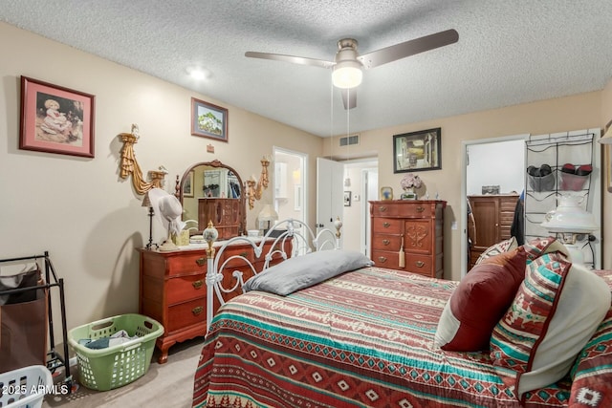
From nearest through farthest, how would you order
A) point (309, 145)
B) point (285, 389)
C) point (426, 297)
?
point (285, 389) → point (426, 297) → point (309, 145)

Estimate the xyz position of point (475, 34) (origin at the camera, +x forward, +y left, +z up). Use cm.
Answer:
(222, -128, 128)

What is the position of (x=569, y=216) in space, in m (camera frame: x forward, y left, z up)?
(2.05, -1.85, -0.09)

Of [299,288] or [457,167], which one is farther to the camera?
[457,167]

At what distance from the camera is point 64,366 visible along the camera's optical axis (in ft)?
7.17

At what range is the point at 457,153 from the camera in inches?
164

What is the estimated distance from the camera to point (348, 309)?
154 cm

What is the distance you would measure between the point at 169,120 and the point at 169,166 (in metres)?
0.49

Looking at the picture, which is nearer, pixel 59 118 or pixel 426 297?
pixel 426 297

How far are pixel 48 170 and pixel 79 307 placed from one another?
1156 mm

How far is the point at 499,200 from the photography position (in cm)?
499

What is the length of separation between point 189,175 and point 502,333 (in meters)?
3.11

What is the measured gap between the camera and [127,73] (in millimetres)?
2787

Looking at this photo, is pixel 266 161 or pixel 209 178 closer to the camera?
pixel 209 178

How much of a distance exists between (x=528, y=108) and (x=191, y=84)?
4.05 m

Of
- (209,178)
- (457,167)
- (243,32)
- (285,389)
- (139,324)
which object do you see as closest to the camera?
(285,389)

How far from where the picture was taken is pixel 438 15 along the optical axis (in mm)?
2006

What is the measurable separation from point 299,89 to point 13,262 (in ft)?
9.54

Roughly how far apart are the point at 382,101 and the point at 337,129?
4.60 feet

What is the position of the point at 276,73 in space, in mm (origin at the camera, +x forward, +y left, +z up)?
(2875, 286, 1285)

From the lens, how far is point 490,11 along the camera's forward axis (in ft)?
6.44

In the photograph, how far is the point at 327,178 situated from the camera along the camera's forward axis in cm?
525

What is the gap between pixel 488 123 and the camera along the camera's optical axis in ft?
12.9
